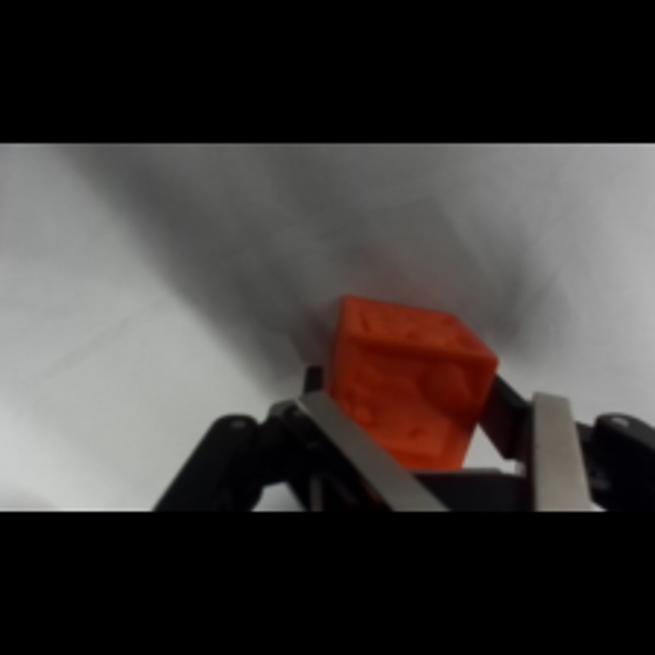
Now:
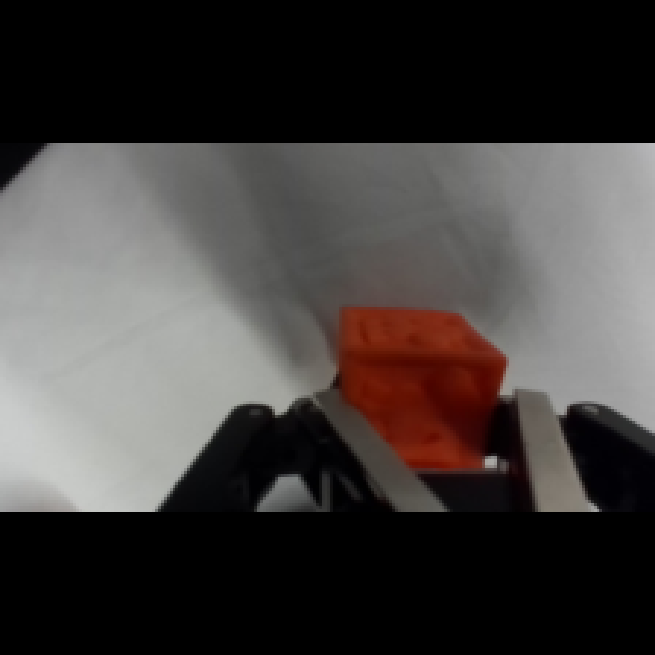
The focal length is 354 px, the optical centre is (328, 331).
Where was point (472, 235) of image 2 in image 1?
[517, 187]
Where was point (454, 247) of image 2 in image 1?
[496, 202]
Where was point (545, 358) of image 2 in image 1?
[602, 329]
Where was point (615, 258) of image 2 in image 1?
out of view
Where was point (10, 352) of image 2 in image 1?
out of view
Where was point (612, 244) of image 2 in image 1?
out of view
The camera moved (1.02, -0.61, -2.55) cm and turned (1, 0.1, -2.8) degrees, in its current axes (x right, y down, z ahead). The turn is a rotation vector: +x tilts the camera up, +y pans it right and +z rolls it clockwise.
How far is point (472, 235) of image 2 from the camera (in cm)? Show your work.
Match in image 1: (517, 187)
Lens distortion: small
Corrected for the turn = (517, 187) rotated by (-1, -0.1, 2.8) degrees = (522, 204)
Parallax in x = 522 − 472 = 50 px
Pixels from centre = 522 − 328 = 194 px
Depth = (focal length × move right − pixels from centre × move ahead) / parallax = (354 × 1.02 − 194 × (-2.55)) / 50 = (361.08 − (-494.7)) / 50 = 855.78 / 50 = 17.1 cm
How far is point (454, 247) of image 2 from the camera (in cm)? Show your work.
Match in image 1: (496, 202)
Lens distortion: small
Corrected for the turn = (496, 202) rotated by (-1, -0.1, 2.8) degrees = (500, 217)
Parallax in x = 500 − 454 = 46 px
Pixels from centre = 500 − 328 = 172 px
Depth = (focal length × move right − pixels from centre × move ahead) / parallax = (354 × 1.02 − 172 × (-2.55)) / 46 = (361.08 − (-438.6)) / 46 = 799.68 / 46 = 17.4 cm
